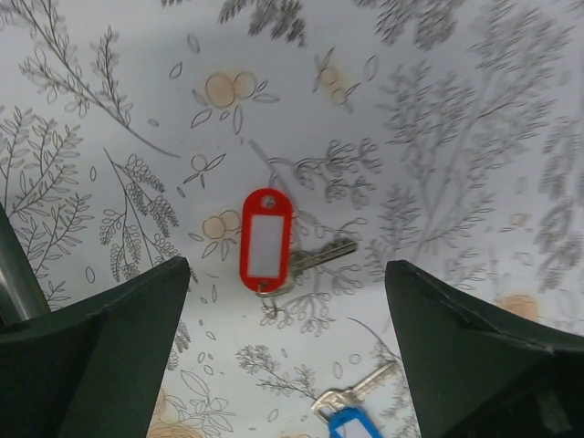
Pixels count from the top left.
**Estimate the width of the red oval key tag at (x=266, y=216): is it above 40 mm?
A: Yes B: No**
B

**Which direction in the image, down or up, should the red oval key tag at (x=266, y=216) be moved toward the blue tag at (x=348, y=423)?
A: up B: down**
B

